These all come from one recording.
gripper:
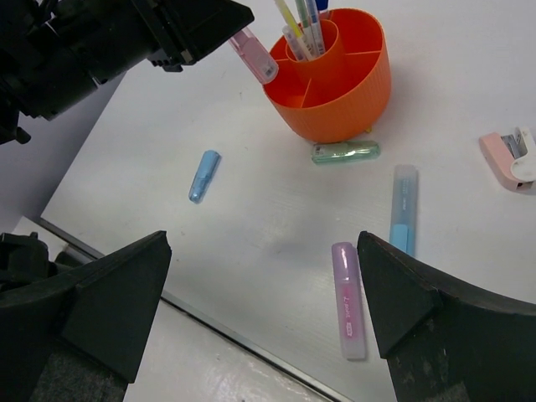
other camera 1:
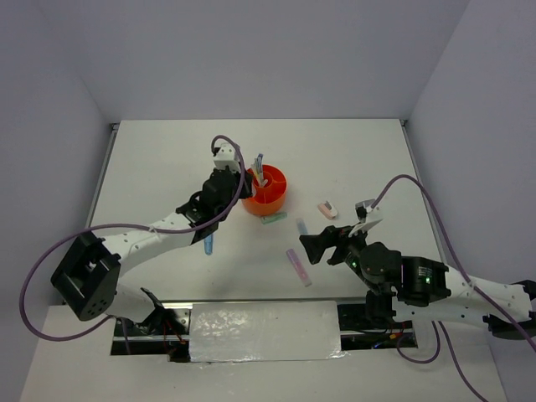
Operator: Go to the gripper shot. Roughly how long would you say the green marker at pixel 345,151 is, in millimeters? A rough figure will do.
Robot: The longest visible dimension of the green marker at pixel 345,151 is 85 mm.
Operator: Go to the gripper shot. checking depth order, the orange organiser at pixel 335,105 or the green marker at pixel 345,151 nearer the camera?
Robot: Between the orange organiser at pixel 335,105 and the green marker at pixel 345,151, the lens is nearest to the orange organiser.
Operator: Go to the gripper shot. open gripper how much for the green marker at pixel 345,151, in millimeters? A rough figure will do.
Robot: The width of the green marker at pixel 345,151 is 26 mm.
